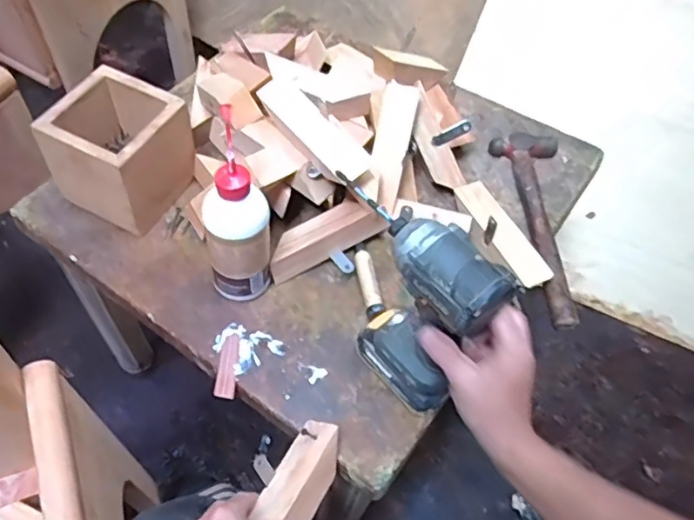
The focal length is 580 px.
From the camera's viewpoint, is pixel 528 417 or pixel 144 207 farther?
pixel 144 207

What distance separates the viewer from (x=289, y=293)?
0.72m

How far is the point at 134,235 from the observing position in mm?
757

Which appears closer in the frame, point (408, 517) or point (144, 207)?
point (144, 207)

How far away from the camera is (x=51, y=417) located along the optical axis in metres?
0.55

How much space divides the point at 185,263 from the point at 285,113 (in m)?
0.23

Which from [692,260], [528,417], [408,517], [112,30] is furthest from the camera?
[112,30]

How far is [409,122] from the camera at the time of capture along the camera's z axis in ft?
2.49

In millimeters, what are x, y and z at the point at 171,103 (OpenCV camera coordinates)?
(-225, -199, 724)

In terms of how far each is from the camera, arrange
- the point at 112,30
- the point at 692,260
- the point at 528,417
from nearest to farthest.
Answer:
1. the point at 528,417
2. the point at 692,260
3. the point at 112,30

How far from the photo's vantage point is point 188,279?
723 mm

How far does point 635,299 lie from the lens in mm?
1382

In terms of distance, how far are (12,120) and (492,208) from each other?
2.463 ft

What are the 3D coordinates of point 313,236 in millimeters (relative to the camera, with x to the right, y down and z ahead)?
(-44, -30, 733)

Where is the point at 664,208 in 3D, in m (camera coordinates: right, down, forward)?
(0.692, -0.112, 1.340)

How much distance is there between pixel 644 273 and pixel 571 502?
105.1 centimetres

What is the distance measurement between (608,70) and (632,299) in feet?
1.69

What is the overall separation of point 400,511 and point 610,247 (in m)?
0.76

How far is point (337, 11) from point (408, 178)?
0.88 metres

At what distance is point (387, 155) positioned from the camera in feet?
2.50

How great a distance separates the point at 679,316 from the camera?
1.36 metres

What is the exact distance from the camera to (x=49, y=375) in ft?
1.91

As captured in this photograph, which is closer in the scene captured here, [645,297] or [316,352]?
[316,352]
